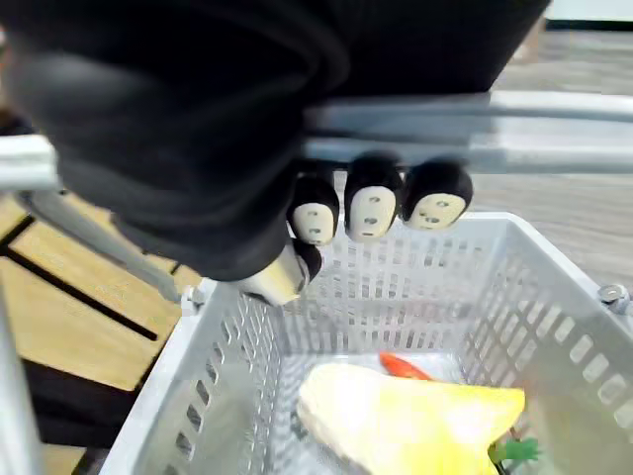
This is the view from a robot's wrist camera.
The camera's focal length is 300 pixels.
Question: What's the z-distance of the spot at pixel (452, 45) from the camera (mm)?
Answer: approximately 54 millimetres

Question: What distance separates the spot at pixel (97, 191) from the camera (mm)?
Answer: approximately 54 millimetres

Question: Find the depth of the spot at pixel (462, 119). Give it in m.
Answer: approximately 0.067 metres

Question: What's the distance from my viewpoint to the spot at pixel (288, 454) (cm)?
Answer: approximately 31.2 centimetres

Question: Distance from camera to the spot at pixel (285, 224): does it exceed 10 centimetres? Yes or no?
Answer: no

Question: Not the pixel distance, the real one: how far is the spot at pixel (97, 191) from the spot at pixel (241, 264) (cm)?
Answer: approximately 3.3 centimetres

